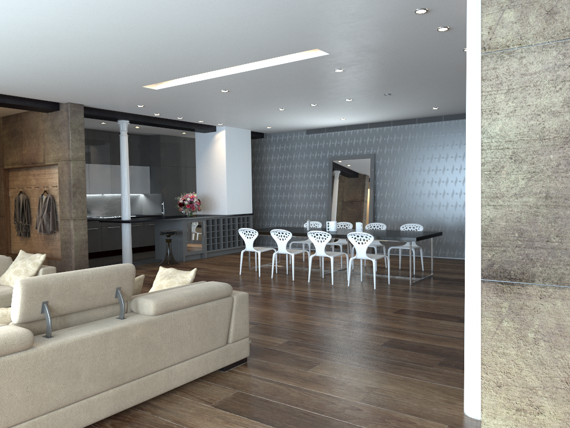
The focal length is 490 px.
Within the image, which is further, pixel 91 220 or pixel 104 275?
pixel 91 220

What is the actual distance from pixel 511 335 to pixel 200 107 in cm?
765

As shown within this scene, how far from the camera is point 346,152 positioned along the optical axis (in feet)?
38.3

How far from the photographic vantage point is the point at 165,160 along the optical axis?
42.3ft

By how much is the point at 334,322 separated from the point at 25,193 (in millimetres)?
7028

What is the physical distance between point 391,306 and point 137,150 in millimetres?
8789

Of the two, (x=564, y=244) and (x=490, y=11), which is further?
(x=490, y=11)

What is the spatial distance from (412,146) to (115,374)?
8916mm

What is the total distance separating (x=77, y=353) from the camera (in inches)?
112

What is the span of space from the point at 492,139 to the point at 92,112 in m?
8.25

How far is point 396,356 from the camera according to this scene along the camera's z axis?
4209mm

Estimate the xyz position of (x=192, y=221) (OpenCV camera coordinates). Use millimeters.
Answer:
(-1998, 163, 10705)

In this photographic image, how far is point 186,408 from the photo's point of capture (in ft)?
10.7

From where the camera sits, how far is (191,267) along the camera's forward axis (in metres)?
9.68

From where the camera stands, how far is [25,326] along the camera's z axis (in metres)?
2.88

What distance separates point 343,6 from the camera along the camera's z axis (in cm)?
422

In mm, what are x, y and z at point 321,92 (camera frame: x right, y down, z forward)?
(578, -1919, 7825)

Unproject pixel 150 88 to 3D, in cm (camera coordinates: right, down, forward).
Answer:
(-200, -186, 732)

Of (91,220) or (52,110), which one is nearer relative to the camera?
(52,110)

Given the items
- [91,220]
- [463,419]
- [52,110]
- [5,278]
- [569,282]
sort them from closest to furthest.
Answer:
[569,282] → [463,419] → [5,278] → [52,110] → [91,220]

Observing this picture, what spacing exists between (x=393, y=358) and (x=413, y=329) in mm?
943

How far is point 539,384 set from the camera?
6.90ft

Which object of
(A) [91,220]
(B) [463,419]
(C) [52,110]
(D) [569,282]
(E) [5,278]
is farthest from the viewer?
(A) [91,220]
